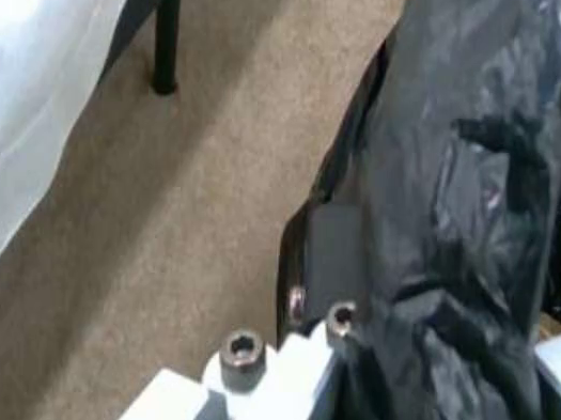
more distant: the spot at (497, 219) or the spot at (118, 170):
the spot at (118, 170)
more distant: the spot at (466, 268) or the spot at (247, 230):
the spot at (247, 230)
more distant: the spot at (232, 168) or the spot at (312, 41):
the spot at (312, 41)
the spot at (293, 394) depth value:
8 cm
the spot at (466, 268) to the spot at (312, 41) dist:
67 cm
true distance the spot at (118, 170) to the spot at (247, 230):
15 cm
